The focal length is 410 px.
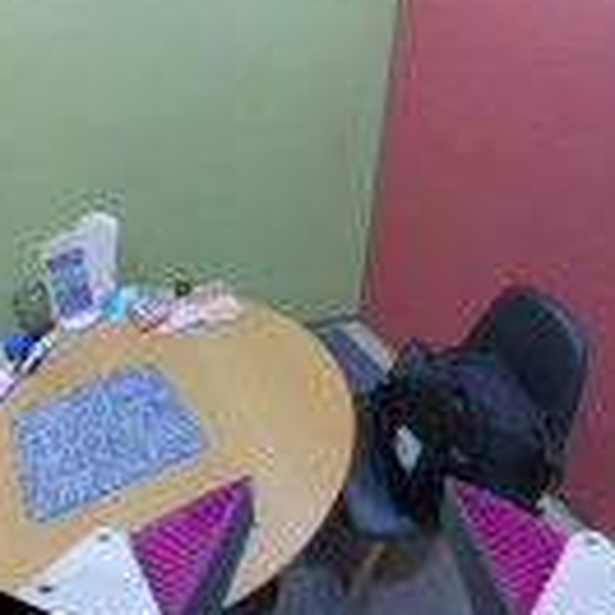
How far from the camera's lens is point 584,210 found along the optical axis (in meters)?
1.032

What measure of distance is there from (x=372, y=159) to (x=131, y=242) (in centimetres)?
117.7

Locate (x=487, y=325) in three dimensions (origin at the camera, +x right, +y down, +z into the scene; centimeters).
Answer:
(47.9, 4.4, 100.6)

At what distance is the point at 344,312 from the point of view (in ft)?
7.440

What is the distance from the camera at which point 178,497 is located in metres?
0.460

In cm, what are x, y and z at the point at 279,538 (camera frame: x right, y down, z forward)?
(-3.8, 26.8, 41.8)

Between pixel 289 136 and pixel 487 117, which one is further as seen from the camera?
pixel 289 136

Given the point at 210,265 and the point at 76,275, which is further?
the point at 210,265

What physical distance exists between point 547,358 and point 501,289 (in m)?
0.646

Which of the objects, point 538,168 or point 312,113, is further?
point 312,113

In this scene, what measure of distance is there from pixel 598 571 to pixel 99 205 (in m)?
1.672

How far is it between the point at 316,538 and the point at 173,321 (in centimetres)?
84.4

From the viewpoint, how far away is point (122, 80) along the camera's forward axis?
1.211m

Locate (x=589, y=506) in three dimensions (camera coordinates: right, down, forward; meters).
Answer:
(1.054, 0.743, 1.111)

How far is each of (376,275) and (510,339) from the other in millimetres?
1190

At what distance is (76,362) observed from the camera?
688mm

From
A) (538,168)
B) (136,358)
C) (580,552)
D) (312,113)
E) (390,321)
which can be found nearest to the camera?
(580,552)

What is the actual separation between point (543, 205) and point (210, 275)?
1.376m

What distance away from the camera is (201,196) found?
5.236 ft

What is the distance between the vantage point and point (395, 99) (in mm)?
1686

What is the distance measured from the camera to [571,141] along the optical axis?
3.318 feet

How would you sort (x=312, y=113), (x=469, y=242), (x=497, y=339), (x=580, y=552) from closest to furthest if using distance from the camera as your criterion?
(x=580, y=552), (x=497, y=339), (x=469, y=242), (x=312, y=113)

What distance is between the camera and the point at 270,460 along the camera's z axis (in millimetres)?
527
